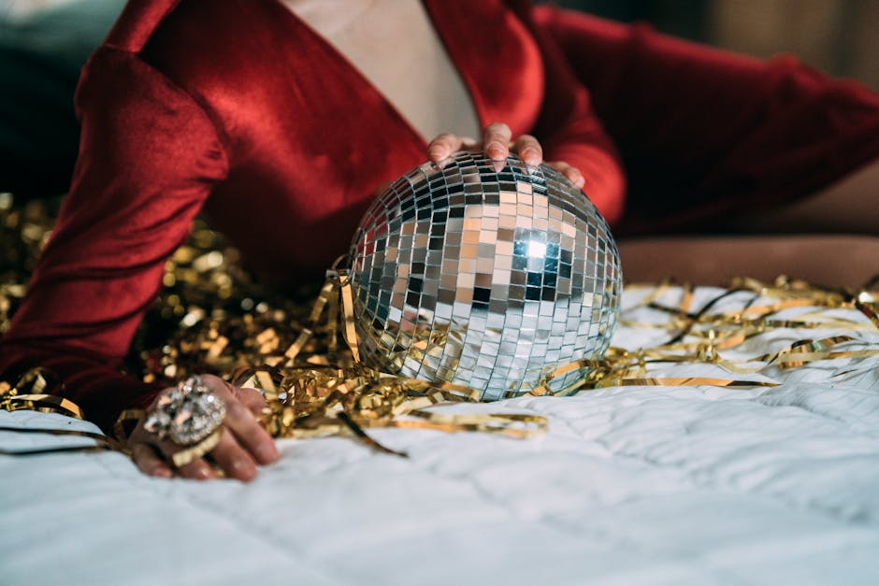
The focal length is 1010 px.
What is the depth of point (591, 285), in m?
0.753
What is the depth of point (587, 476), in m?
0.644
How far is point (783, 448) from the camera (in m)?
0.670
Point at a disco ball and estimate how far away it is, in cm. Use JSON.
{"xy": [483, 276], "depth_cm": 72.5}
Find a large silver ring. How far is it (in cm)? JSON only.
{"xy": [186, 413], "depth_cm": 67.9}
